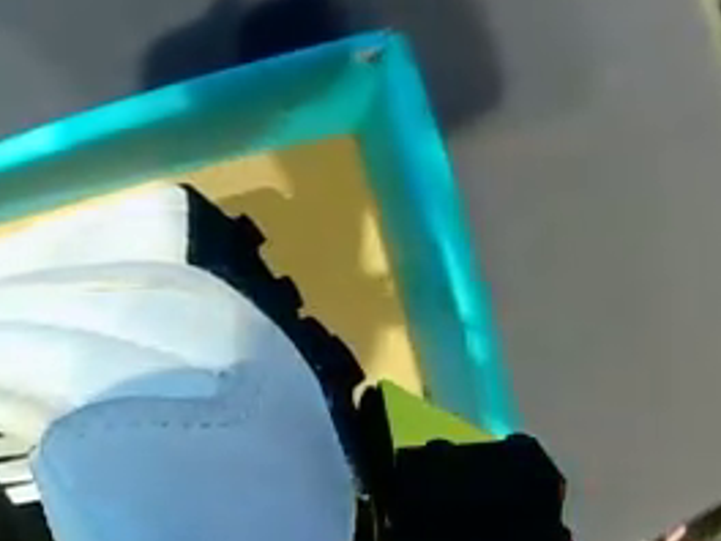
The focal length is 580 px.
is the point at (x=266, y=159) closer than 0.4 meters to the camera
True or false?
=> true
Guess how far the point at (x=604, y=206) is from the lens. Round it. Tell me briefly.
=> The camera sees the point at (x=604, y=206) at a depth of 0.31 meters.
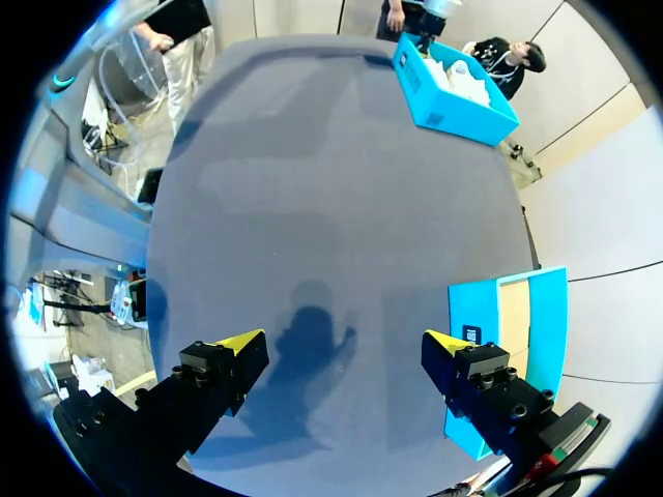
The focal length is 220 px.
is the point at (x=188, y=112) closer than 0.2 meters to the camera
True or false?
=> false
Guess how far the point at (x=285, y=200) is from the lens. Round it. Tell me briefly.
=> The camera sees the point at (x=285, y=200) at a depth of 0.40 meters.
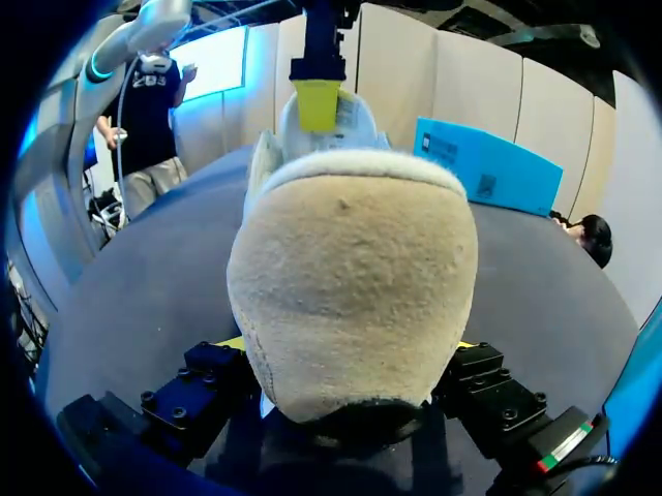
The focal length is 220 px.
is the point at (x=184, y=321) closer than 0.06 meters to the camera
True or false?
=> false
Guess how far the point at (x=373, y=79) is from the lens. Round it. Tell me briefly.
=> The camera sees the point at (x=373, y=79) at a depth of 1.19 meters.
